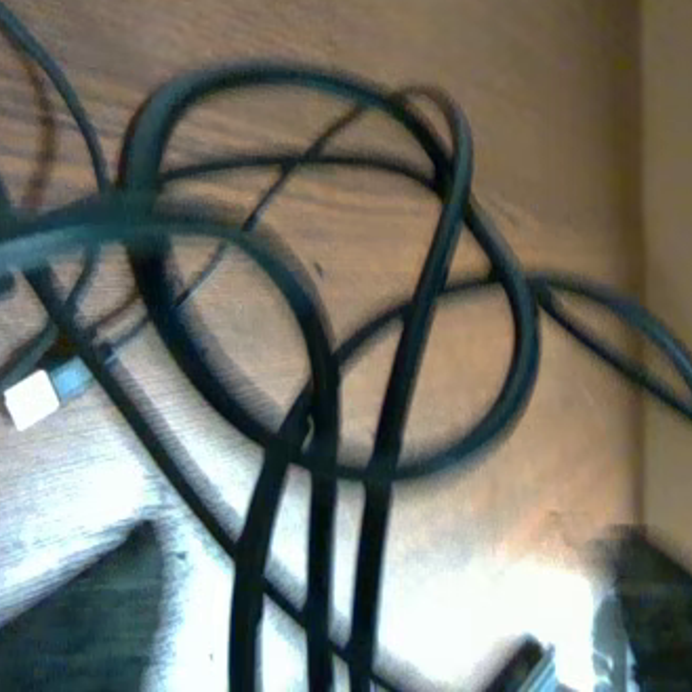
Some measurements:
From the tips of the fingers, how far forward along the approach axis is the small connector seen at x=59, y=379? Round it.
0.11 metres.
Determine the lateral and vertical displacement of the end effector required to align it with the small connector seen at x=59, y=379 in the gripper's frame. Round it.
Left by 0.11 metres, down by 0.04 metres.
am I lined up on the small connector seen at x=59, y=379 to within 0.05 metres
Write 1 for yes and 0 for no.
0
